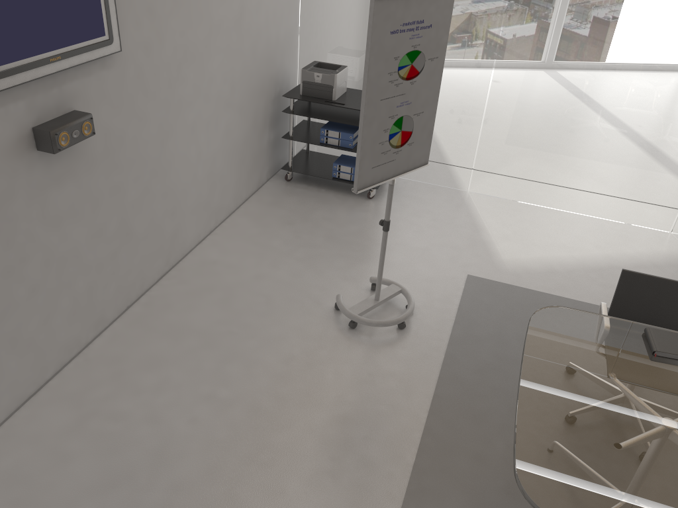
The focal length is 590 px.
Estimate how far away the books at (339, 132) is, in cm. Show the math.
Edges: (320, 132), (357, 132)
True size ~ 34.9 cm
Size in pixels = 357 - 320 = 37 px
Distance = focal length * true size / size in pixels = 590 * 34.9 / 37 = 556.5 cm
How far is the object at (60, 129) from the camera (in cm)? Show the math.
Edges: (35, 144), (93, 120)
True size ~ 31.6 cm
Size in pixels = sqrt((93 - 35)**2 + (144 - 120)**2) = 63 px
Distance = focal length * true size / size in pixels = 590 * 31.6 / 63 = 295.9 cm
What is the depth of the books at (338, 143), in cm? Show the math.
Edges: (320, 143), (357, 142)
True size ~ 35.1 cm
Size in pixels = sqrt((357 - 320)**2 + (143 - 142)**2) = 37 px
Distance = focal length * true size / size in pixels = 590 * 35.1 / 37 = 559.7 cm
